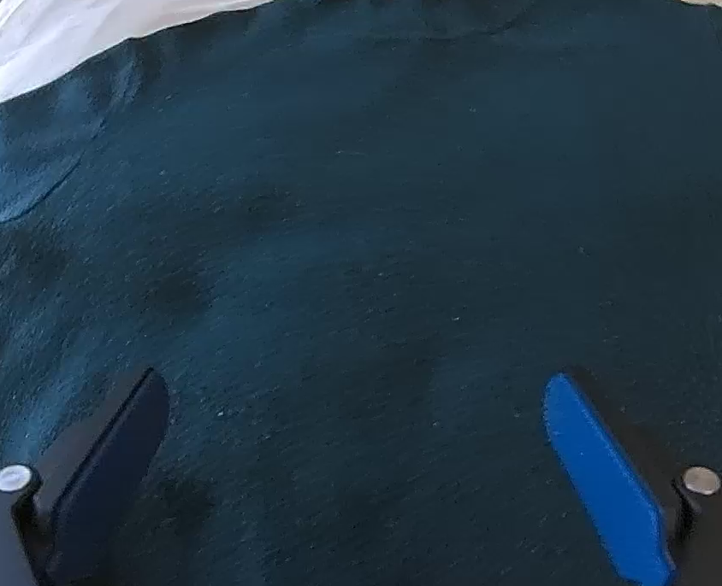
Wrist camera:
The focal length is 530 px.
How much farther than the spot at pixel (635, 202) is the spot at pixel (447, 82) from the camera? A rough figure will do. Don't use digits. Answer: Five centimetres
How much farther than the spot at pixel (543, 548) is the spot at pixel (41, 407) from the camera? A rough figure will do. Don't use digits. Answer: Six centimetres
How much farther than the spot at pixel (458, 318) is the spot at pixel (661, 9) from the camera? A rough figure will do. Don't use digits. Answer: Five centimetres
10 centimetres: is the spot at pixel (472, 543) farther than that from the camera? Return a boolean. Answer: True
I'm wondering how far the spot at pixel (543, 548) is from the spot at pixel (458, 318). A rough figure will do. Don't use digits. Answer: Nine centimetres
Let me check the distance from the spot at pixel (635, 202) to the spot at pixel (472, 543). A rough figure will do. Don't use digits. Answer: Fifteen centimetres
